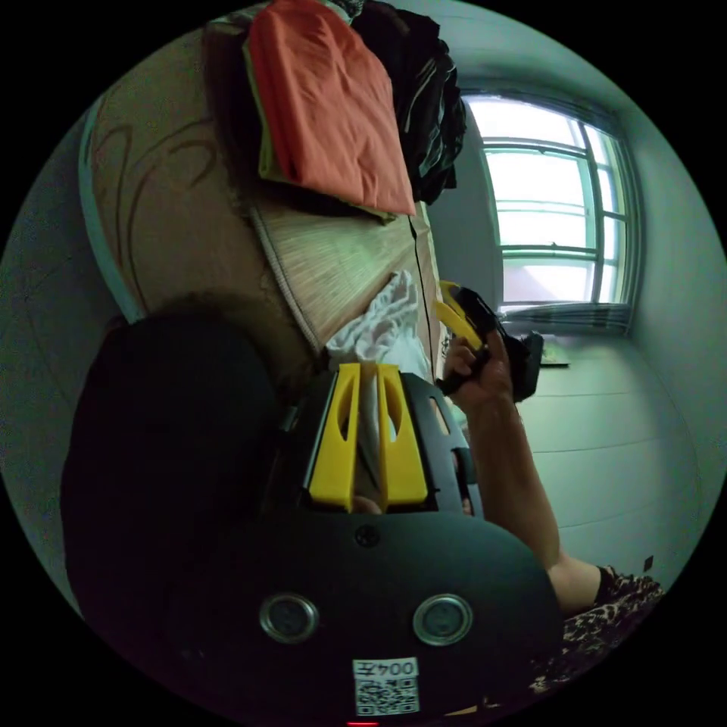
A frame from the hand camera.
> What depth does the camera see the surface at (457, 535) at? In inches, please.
about 1.8 in
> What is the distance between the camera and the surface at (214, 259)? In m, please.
about 0.140 m
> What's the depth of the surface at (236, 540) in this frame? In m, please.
about 0.041 m
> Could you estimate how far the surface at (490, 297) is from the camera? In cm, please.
about 246.2 cm
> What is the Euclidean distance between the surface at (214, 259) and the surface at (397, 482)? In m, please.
about 0.205 m
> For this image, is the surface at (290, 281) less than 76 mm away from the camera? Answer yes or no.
no
